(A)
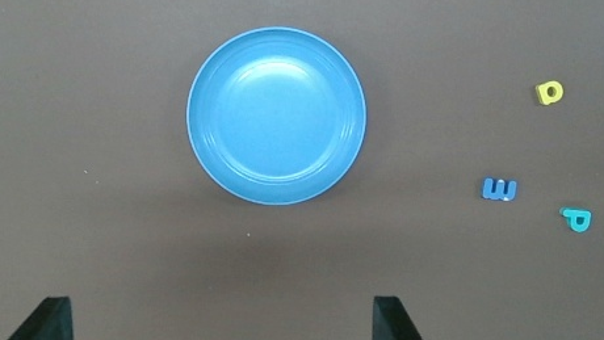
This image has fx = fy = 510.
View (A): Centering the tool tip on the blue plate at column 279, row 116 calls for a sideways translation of 35 millimetres to the right.
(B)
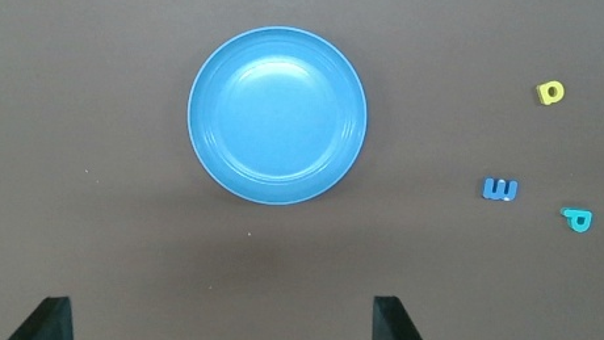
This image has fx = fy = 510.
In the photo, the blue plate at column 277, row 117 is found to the right of the gripper.
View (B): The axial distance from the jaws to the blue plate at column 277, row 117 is 420 millimetres.
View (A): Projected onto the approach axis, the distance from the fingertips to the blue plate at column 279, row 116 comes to 421 millimetres.
